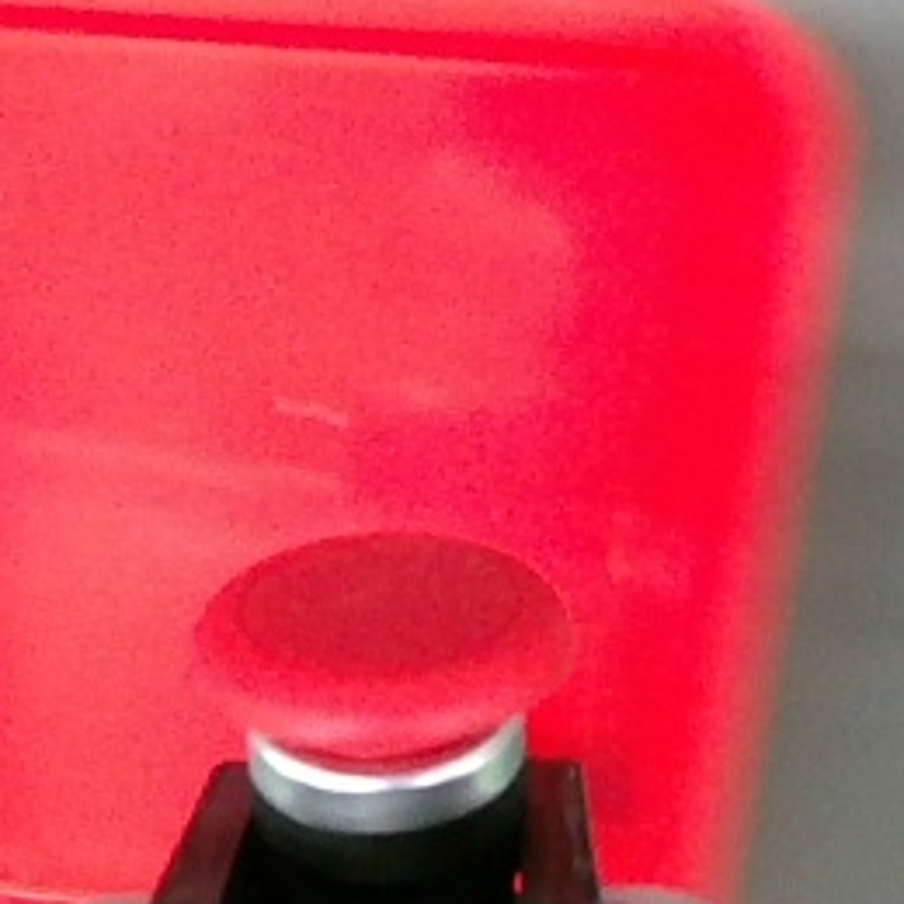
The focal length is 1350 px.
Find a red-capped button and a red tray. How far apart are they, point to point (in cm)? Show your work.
Red-capped button: at (359, 648), depth ~ 13.4 cm
Red tray: at (113, 276), depth ~ 35.0 cm
Gap across the image ~ 10.0 cm
Depth gap = 35.0 - 13.4 = 21.6 cm
Distance = sqrt(gap across the image**2 + depth gap**2) = sqrt(10.0**2 + 21.6**2) = 23.8 cm
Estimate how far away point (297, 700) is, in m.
0.128
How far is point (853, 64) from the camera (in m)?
0.315
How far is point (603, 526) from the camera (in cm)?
37.0
